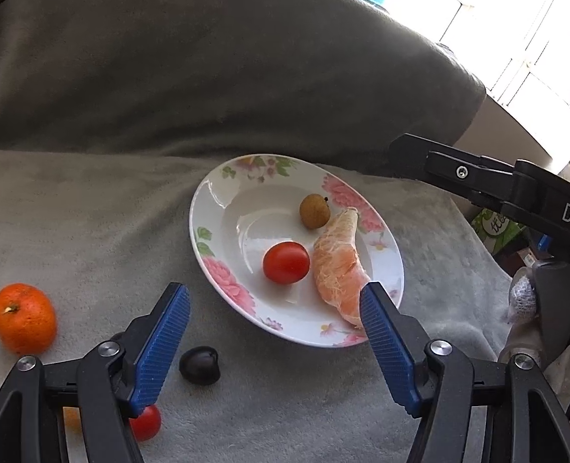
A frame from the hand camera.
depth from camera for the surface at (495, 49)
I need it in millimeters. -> The camera is 1179mm from the surface at (495, 49).
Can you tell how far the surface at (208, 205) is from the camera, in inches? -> Close to 8.5in.
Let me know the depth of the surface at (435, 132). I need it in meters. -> Approximately 0.397m.
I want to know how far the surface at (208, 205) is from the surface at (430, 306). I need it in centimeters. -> Straight line: 23.0cm.
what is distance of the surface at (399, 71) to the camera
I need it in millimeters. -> 299mm from the camera.
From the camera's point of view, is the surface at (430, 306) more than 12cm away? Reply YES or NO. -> YES
